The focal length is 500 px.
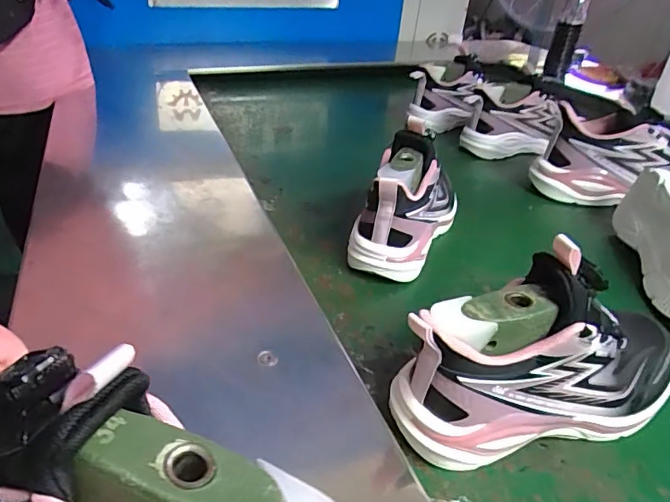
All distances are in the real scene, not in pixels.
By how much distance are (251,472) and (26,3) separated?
74.8 centimetres

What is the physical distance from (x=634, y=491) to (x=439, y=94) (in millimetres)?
640

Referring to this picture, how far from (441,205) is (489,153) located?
28.3 cm

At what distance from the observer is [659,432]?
0.37 meters

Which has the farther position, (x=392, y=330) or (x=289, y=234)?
(x=289, y=234)

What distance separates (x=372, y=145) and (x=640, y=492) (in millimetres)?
965

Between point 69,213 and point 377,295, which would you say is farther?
point 69,213

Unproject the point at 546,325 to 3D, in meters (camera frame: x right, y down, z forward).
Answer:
(0.129, 0.045, 0.318)

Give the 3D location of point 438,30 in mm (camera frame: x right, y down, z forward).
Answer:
(258, -562, 1261)

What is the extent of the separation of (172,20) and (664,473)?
117.3 centimetres

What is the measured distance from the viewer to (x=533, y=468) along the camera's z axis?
1.125ft

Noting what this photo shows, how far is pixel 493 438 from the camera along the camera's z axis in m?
0.32

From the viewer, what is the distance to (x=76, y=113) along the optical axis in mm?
771

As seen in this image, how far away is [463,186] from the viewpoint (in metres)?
0.81

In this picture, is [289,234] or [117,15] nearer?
[289,234]

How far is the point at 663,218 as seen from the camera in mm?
510

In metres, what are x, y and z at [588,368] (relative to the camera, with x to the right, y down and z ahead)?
(0.162, 0.075, 0.337)

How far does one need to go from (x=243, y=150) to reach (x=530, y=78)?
454 millimetres

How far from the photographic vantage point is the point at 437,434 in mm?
322

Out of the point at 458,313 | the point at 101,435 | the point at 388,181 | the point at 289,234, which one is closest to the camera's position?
the point at 101,435

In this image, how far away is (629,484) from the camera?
0.34 metres

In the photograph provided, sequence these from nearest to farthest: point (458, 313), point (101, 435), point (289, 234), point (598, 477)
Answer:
point (101, 435) → point (458, 313) → point (598, 477) → point (289, 234)

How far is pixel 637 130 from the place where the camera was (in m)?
0.61
